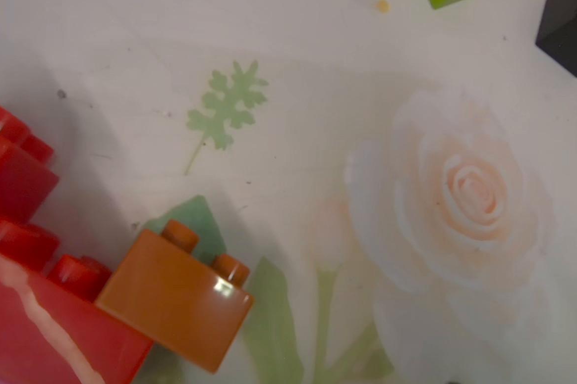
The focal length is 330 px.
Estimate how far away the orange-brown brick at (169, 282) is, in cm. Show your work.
True size: about 3.3 cm
Opposite edges: (125, 256), (240, 325)
Size in pixels = sqrt((240 - 125)^2 + (325 - 256)^2) = 134 px
Depth = focal length * true size / size in pixels = 330 * 3.3 / 134 = 8.1 cm
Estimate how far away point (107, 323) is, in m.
0.075
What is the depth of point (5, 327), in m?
0.070
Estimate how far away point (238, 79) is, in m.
0.123
